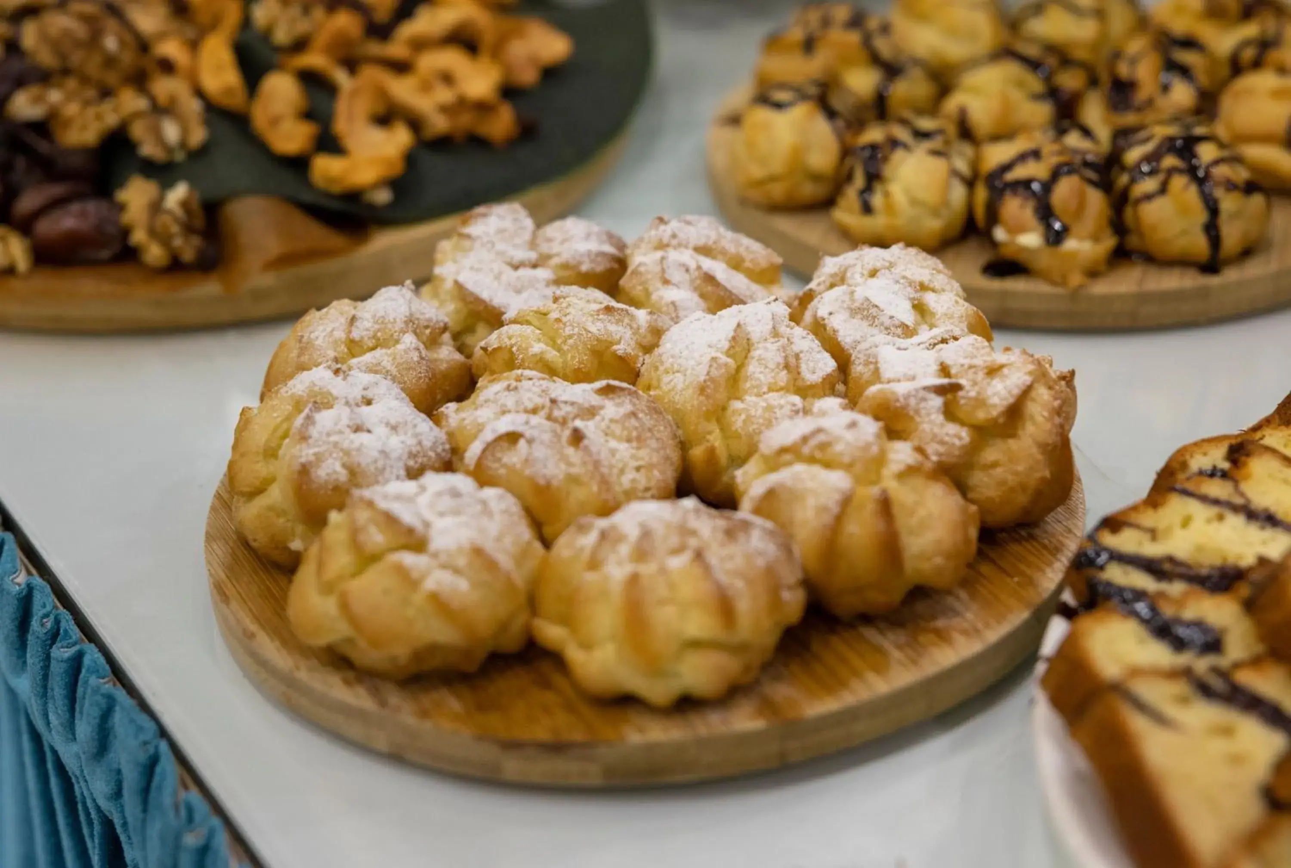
From where the picture was taken, the walnut half at <163, 222> is about 71.9 cm away.
From where the picture was taken, the date fruit at <78, 233> is about 72.4 cm away.
From where the picture was taken, the fried pastry at <668, 601> is about 47.3 cm away.
From where the picture was taken, the wooden platter at <638, 736> is about 48.1 cm away.
From where the picture was taken, the spot at <1161, 192> is about 69.0 cm away.
From where the picture was taken, the spot at <35, 205> is about 72.9 cm away.
The camera is separated from the spot at <283, 79> by 76.8 cm.
The z-distance from the camera to the spot at <69, 645> is 55.2 cm.
